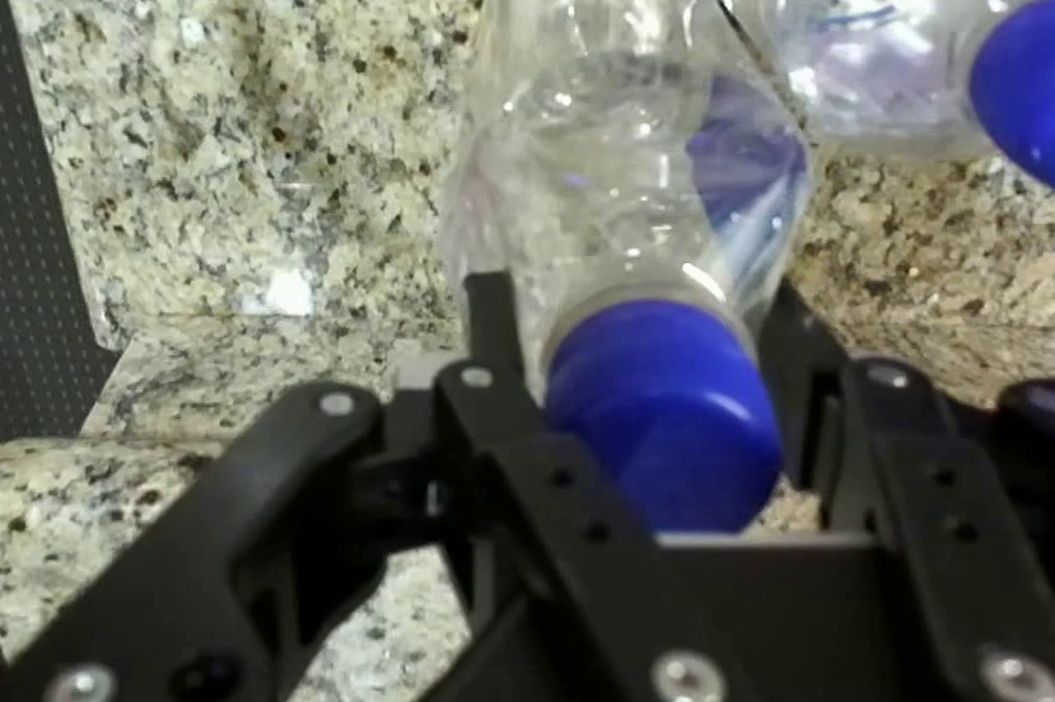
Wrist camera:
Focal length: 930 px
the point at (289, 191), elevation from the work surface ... 0.0 cm
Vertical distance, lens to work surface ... 31.6 cm
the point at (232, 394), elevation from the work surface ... 5.1 cm
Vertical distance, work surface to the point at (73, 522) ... 11.4 cm
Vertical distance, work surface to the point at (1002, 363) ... 2.6 cm
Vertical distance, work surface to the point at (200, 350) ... 2.4 cm
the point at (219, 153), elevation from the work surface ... 0.0 cm
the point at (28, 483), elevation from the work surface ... 10.7 cm
